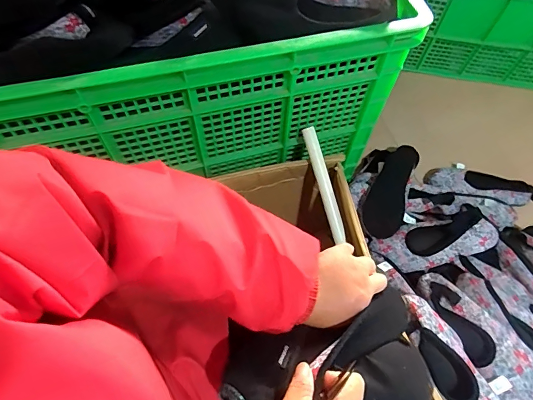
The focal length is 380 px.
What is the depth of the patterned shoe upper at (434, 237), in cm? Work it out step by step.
Endpoints: (388, 258), (491, 222)
True size ≈ 22.9 cm
Apparent size = sqrt((491 - 388)^2 + (258 - 222)^2) = 109 px
Distance = focal length * true size / apparent size = 380 * 22.9 / 109 = 79.8 cm
